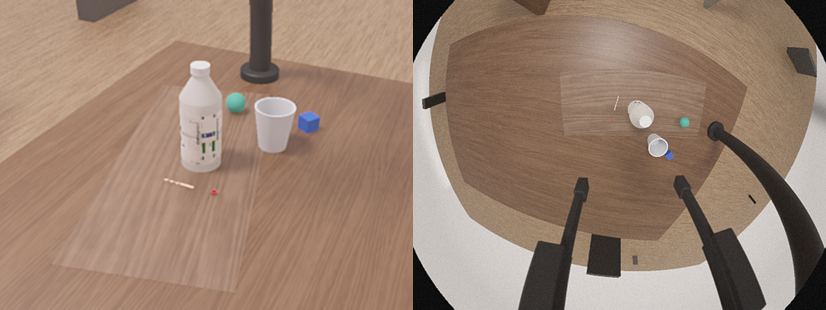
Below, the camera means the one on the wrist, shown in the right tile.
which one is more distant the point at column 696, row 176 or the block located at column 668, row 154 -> the point at column 696, row 176
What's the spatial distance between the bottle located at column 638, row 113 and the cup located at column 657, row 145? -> about 22.5 cm
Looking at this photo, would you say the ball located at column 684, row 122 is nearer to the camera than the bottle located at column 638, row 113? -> no
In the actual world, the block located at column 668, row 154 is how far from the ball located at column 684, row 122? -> about 14.6 cm
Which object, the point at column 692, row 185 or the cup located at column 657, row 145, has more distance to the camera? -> the point at column 692, row 185
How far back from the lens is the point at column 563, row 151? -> about 57.3 cm
